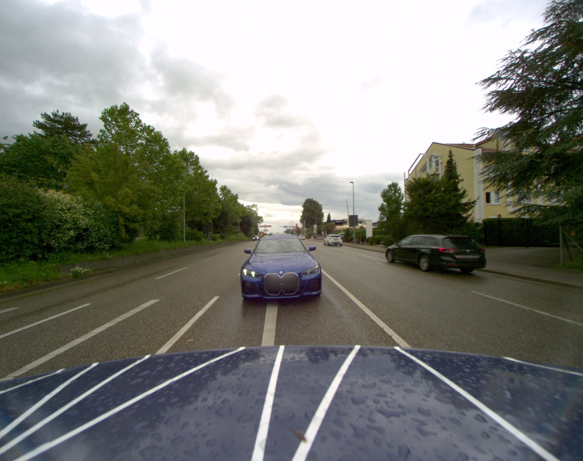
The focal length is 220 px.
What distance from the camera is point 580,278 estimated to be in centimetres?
778

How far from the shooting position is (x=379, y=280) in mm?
7714

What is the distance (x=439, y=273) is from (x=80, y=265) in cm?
1433

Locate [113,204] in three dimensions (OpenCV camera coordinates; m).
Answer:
(-9.90, -1.42, 12.06)

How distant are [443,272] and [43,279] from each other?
14024mm

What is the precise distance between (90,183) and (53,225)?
15.3ft

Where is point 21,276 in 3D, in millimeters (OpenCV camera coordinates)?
(-9252, 1579, 7274)

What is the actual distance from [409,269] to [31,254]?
15.3 meters

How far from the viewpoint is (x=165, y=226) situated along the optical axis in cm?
1906

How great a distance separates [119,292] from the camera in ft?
22.5

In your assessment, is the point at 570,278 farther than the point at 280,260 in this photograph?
Yes

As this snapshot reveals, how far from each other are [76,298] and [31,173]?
118ft

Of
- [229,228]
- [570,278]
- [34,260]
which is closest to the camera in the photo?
[570,278]

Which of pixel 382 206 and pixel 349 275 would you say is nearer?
pixel 349 275

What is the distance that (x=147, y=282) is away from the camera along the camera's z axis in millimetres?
8210

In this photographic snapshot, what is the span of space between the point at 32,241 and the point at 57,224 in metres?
1.35

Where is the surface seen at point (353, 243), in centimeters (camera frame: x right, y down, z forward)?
(868, 187, 3163)

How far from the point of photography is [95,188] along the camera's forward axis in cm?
1181

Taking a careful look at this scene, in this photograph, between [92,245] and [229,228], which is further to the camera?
[229,228]

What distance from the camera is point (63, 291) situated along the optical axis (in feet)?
25.6

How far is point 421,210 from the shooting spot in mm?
17325

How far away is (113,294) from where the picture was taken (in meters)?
6.71

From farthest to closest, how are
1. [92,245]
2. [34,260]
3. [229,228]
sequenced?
[229,228] → [92,245] → [34,260]
